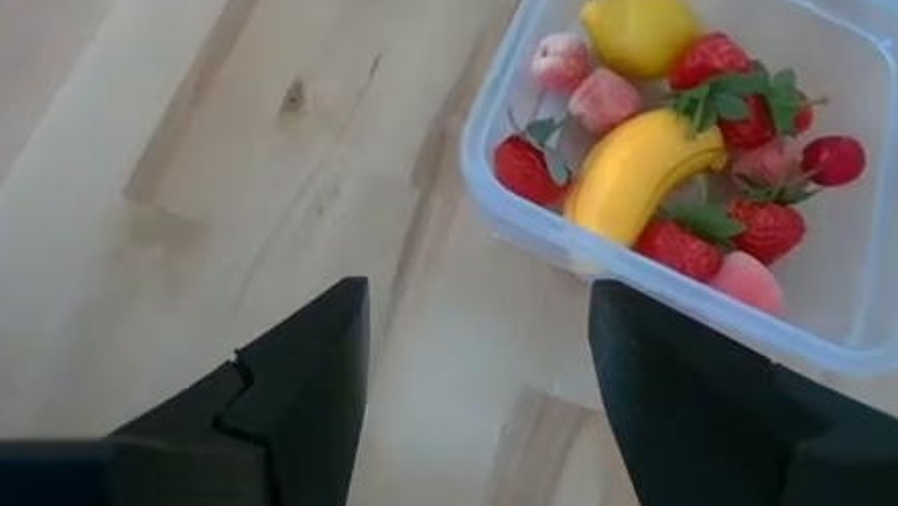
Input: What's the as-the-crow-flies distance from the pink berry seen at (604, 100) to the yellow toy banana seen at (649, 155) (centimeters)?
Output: 3 centimeters
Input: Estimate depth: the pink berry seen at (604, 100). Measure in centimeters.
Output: 29 centimeters
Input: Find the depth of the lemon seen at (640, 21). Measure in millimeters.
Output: 290 millimeters
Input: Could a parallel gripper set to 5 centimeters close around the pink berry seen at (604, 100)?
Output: Yes
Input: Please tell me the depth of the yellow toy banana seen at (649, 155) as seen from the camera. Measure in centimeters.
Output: 27 centimeters
